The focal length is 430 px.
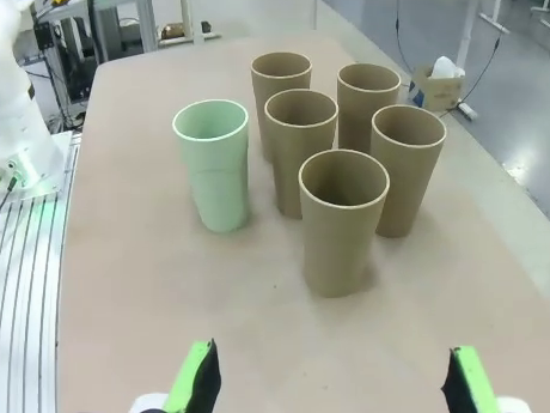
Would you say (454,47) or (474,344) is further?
(454,47)

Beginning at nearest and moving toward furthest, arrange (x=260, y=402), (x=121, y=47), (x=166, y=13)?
(x=260, y=402) → (x=121, y=47) → (x=166, y=13)

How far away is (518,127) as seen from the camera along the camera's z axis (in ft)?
7.83

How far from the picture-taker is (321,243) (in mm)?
424

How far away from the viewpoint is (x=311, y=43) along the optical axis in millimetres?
1022

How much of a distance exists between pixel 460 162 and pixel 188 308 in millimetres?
1995

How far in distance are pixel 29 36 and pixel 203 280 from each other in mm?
2311

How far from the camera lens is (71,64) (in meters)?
2.39

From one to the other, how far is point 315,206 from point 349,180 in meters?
0.08

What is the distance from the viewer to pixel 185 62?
0.96 meters

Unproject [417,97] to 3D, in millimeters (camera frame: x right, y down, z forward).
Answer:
(874, -677, 2483)

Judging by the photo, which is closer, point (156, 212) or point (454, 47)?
point (156, 212)

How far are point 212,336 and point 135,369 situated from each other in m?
0.10

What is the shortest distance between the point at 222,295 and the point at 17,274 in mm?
469

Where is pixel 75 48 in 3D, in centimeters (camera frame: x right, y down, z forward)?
(-128.3, -100.8, 241.5)

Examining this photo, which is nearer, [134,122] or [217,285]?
[217,285]

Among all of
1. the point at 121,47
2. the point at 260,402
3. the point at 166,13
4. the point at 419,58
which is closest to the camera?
the point at 260,402

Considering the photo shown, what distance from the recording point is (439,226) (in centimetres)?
57.2

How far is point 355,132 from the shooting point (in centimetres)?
57.6

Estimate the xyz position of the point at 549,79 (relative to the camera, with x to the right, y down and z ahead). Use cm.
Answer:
(226.2, -107.8, 293.6)

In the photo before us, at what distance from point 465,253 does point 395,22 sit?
11.928 ft

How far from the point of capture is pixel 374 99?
529 millimetres

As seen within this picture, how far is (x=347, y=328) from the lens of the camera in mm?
464
